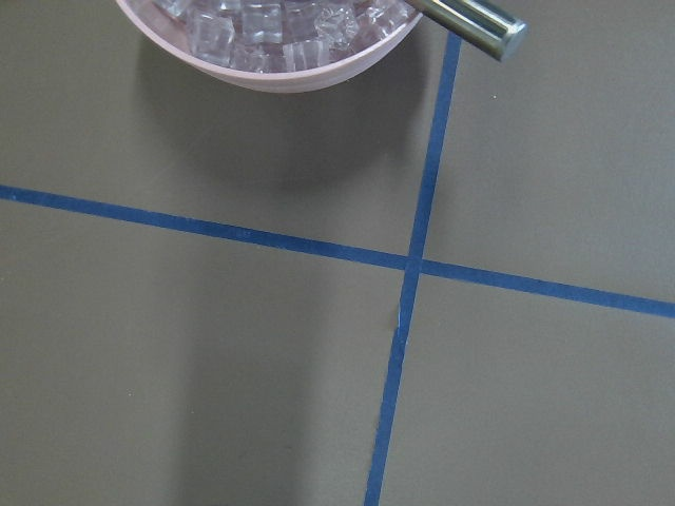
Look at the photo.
The z-distance from the camera to the surface at (12, 194) is 350 millimetres.
The surface at (201, 196) has a depth from the camera of 345 millimetres.
From the viewpoint of this photo, the surface at (565, 203) is 337 millimetres away.
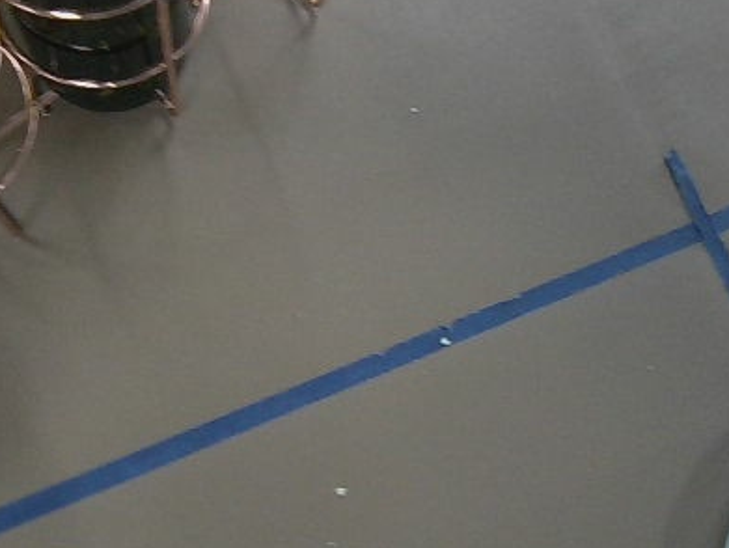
The z-distance from the camera to the surface at (562, 369) is 396 millimetres.
The surface at (273, 522) has a depth from the camera of 361 millimetres.
From the viewpoint of this photo, the surface at (288, 308) is 380 millimetres away.
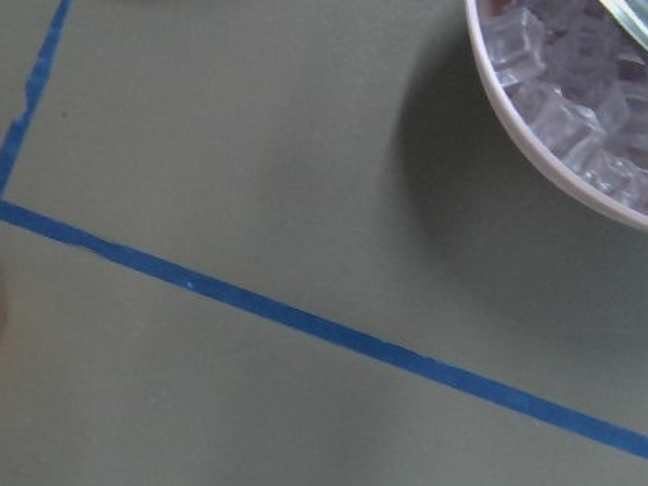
The z-distance from the camera to the surface at (540, 355) is 340 millimetres.
The surface at (381, 340) has a depth from the camera of 346 millimetres.
From the viewpoint of this photo, the surface at (31, 200) is 366 millimetres away.
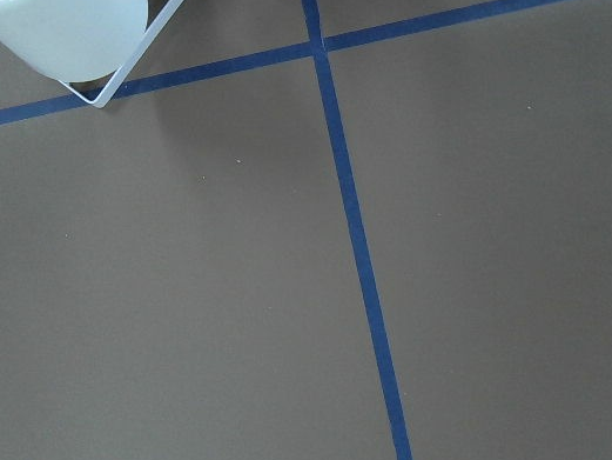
The z-distance from the camera to the surface at (500, 247) is 363 millimetres.
The surface at (0, 152) has a depth from the camera of 364 millimetres.
From the viewpoint of this photo, the surface at (250, 191) is 364 millimetres away.
